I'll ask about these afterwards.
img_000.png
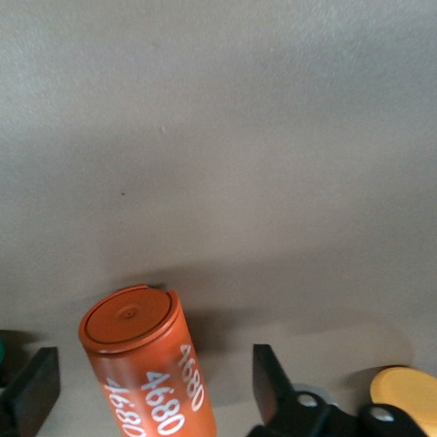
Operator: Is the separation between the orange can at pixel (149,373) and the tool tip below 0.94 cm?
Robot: No.
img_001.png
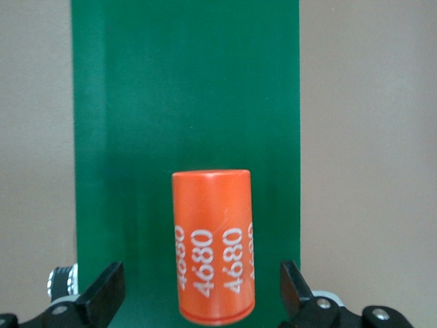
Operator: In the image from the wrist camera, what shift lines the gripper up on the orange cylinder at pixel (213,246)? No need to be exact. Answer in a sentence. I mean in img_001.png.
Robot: Along its own axes, the gripper should go toward the orange cylinder at pixel (213,246) by 1 cm to the right and 3 cm up.
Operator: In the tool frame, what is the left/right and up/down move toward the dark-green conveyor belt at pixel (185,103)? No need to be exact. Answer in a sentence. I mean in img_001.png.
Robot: Lining up the fingers on the dark-green conveyor belt at pixel (185,103) means moving them 1 cm to the left and 10 cm up.
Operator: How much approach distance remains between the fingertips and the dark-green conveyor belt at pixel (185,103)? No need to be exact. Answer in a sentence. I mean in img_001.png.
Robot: The approach depth from the fingertips to the dark-green conveyor belt at pixel (185,103) is about 2 cm.
